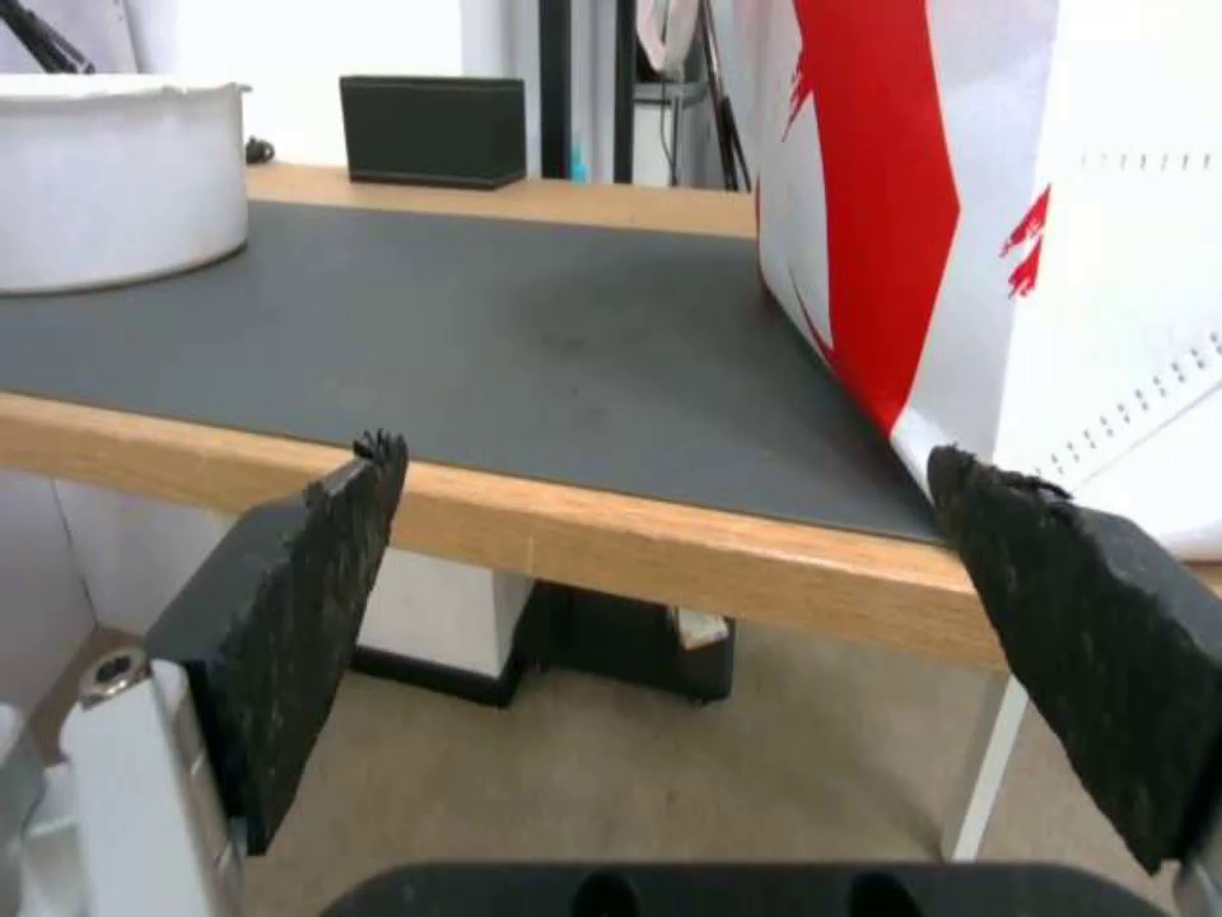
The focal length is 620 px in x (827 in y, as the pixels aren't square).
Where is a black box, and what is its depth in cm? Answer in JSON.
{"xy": [443, 131], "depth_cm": 74.7}
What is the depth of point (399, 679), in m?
1.312
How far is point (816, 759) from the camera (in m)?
1.216
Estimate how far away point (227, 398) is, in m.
0.283
